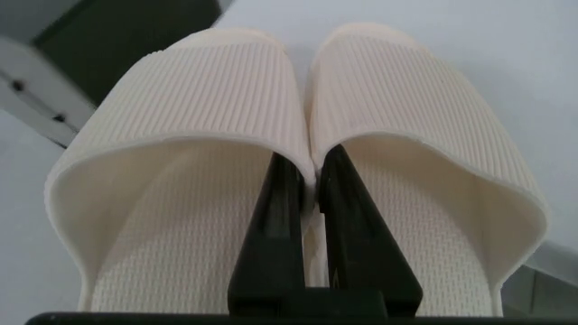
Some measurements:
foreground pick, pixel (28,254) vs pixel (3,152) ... Pixel (28,254).
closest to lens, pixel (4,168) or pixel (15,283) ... Pixel (15,283).
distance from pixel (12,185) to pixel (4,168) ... 4 in.
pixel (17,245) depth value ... 41 in.
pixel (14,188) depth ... 46 in.
